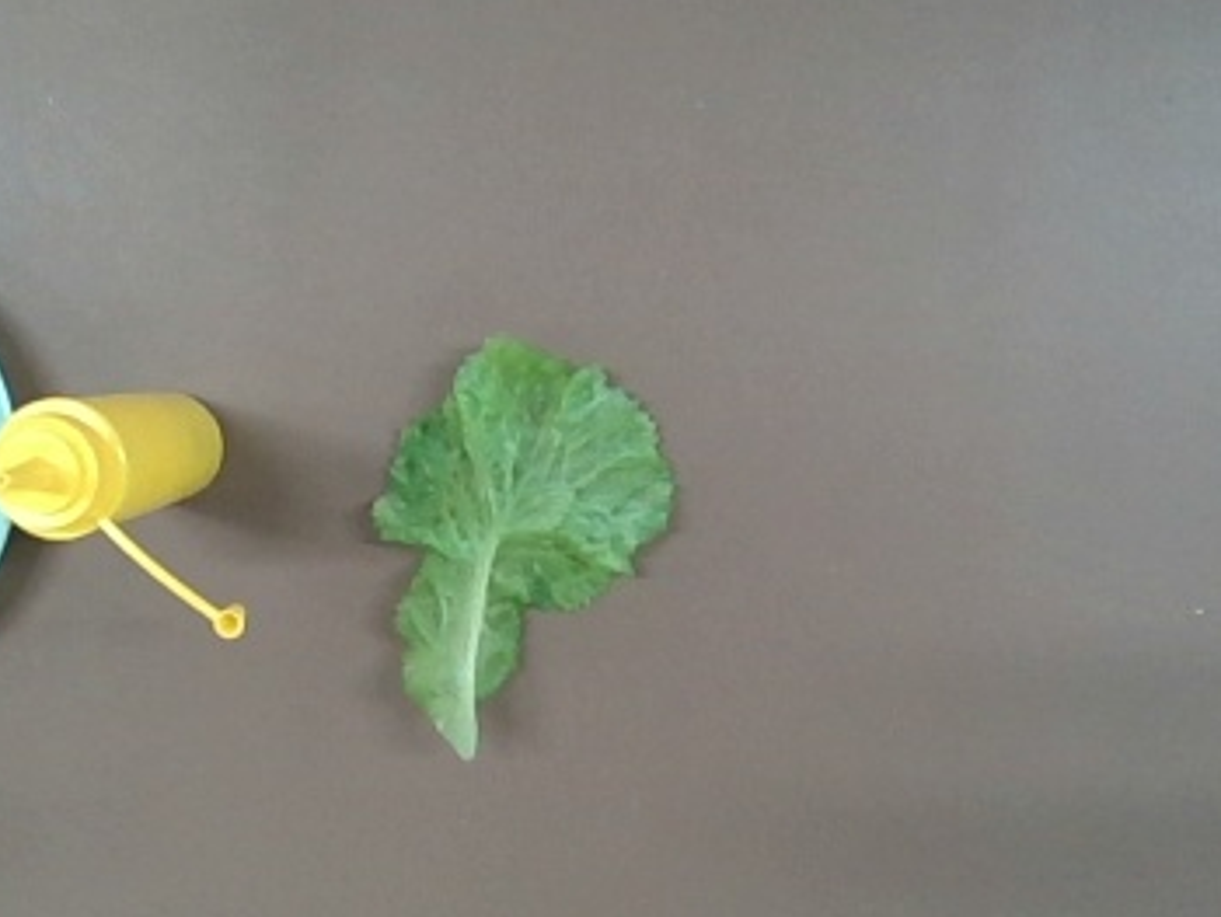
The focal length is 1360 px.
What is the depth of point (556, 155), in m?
0.575
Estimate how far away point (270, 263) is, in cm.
58.2
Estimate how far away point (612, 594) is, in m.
0.593
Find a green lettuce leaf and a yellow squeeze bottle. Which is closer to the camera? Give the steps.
Green lettuce leaf: at (532, 486), depth ≈ 57.1 cm
Yellow squeeze bottle: at (75, 465), depth ≈ 43.8 cm
Comparison: 43.8 < 57.1
Closer to the camera: yellow squeeze bottle
